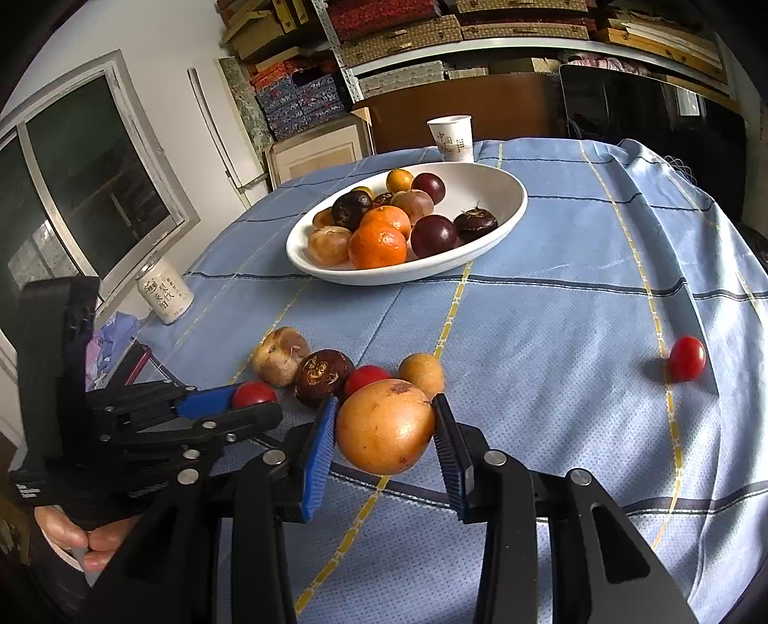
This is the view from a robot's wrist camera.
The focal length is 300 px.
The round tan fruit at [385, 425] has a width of 3.5cm.
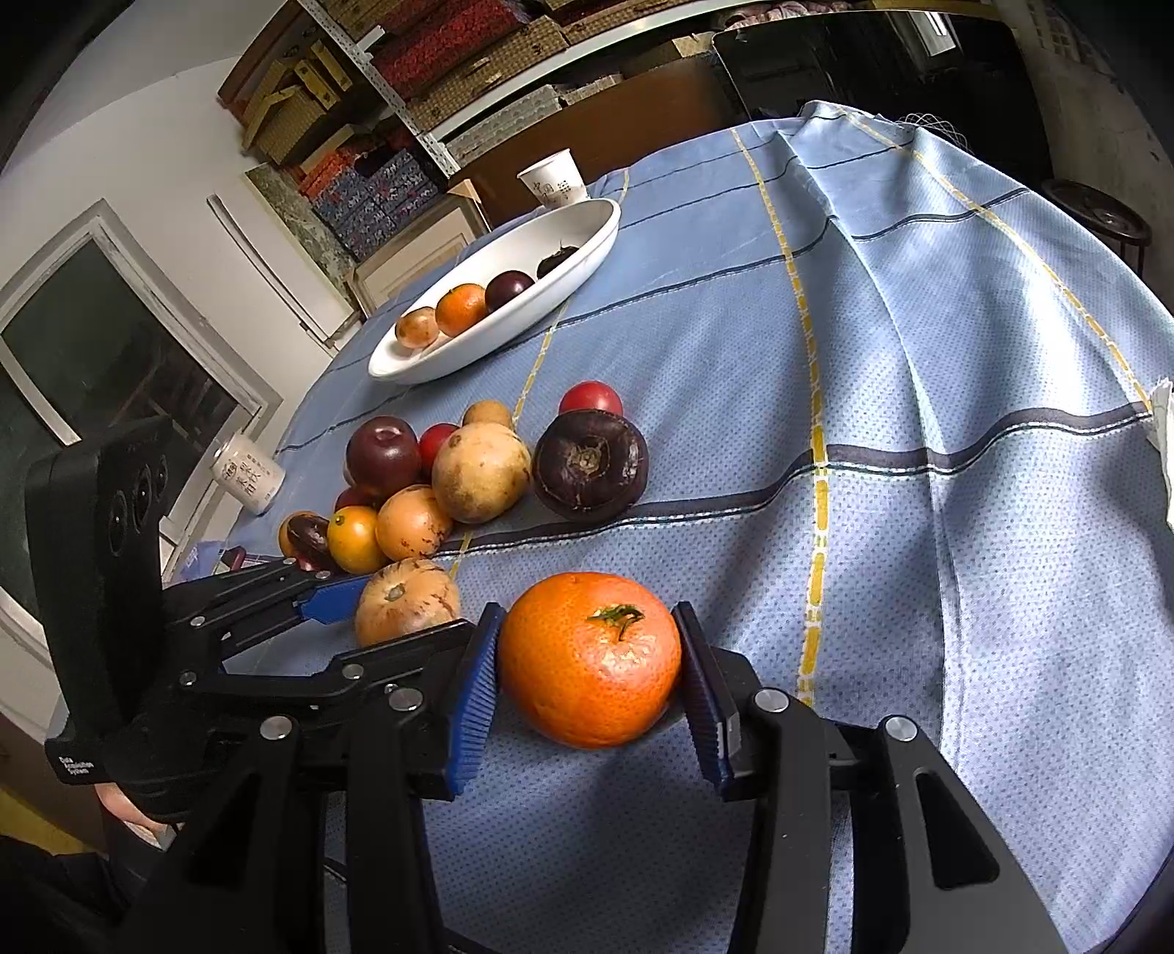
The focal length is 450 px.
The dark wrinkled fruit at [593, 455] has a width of 4.2cm.
